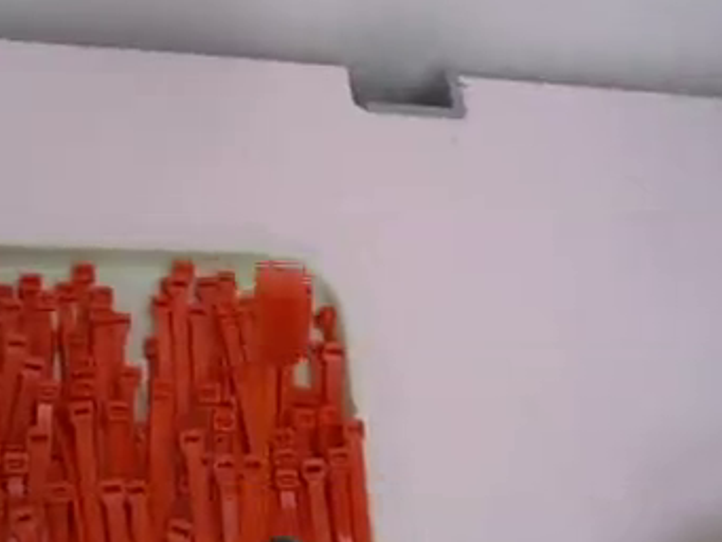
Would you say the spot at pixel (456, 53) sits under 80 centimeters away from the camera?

yes

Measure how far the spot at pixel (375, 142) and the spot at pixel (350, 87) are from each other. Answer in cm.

roughly 3.9 centimeters

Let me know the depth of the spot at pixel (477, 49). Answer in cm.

Its depth is about 49.4 centimeters.

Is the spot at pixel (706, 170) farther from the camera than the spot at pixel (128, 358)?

yes

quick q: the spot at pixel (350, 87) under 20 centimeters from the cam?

no

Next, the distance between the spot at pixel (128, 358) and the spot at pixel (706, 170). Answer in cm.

Close to 35.4 centimeters.

